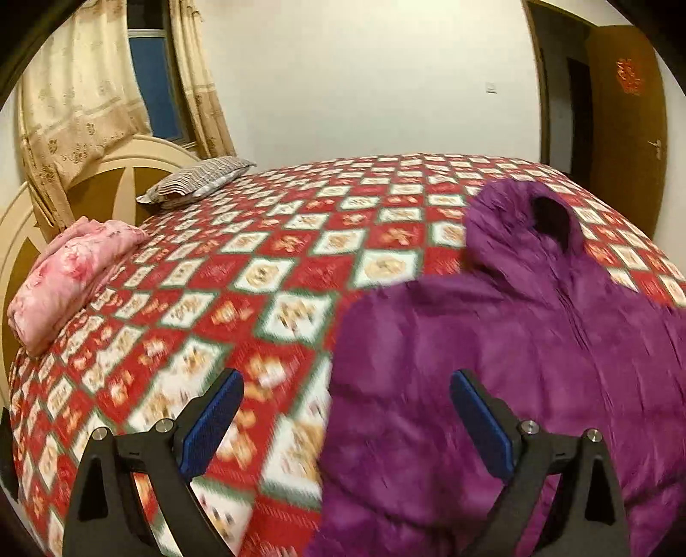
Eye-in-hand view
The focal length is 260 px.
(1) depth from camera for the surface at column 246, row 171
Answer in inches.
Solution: It's 53.9 in away.
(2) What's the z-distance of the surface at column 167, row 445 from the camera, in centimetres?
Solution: About 5.5 cm from the camera.
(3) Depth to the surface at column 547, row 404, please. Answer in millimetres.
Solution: Close to 143 mm.
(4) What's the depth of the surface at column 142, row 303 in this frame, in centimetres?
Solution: 38.9 cm, roughly.
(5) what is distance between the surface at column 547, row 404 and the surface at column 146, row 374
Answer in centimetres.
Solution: About 41.2 cm, straight-line.
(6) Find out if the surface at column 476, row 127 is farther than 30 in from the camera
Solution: yes
